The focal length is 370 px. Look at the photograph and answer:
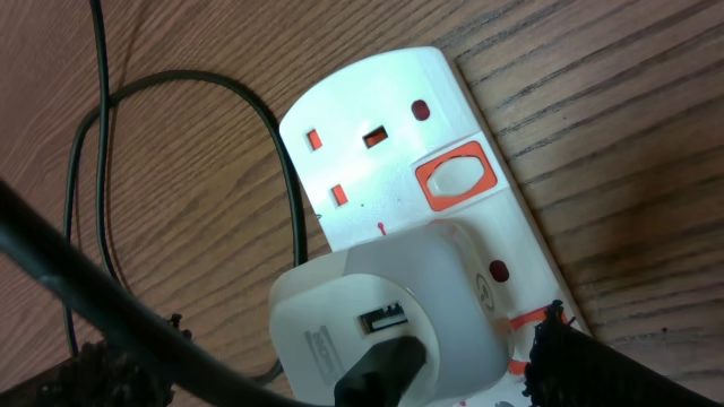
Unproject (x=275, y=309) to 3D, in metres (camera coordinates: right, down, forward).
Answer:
(-0.024, 0.031, 0.107)

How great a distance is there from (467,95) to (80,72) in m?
0.257

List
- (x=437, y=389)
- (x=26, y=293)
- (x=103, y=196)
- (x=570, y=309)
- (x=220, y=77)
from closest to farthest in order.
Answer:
(x=437, y=389) → (x=570, y=309) → (x=220, y=77) → (x=103, y=196) → (x=26, y=293)

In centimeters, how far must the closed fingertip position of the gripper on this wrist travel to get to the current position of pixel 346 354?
0.7

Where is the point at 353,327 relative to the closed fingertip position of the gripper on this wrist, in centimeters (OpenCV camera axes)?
(-0.1, -0.2, 0.0)

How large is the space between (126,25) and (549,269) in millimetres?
253

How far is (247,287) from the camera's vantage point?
19.5 centimetres

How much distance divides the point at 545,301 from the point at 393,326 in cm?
5.1

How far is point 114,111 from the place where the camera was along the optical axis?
229 millimetres

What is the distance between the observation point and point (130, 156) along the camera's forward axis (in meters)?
0.228

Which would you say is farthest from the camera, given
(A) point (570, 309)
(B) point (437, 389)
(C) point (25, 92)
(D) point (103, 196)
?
(C) point (25, 92)

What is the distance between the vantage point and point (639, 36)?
0.106m

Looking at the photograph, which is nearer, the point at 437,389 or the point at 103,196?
the point at 437,389

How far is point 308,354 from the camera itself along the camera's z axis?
0.337 feet

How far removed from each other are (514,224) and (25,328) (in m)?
0.436

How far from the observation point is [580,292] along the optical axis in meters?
0.121

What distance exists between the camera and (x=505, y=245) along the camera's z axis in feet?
0.359

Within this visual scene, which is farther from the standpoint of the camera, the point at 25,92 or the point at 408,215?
the point at 25,92

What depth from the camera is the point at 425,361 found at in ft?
0.277

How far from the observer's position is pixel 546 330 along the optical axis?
0.090 meters

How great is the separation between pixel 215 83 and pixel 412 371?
16.6 cm

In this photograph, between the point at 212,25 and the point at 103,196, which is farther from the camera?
the point at 103,196

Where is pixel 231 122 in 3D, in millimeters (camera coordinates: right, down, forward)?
(-64, -40, 185)

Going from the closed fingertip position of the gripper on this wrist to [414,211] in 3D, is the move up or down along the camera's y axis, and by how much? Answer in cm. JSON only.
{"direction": "up", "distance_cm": 3.2}

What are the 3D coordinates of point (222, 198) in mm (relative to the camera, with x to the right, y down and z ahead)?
(-73, -2, 195)

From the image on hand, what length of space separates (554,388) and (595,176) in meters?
0.066

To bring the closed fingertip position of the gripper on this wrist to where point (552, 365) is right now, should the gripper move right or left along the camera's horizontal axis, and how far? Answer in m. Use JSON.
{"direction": "right", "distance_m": 0.046}
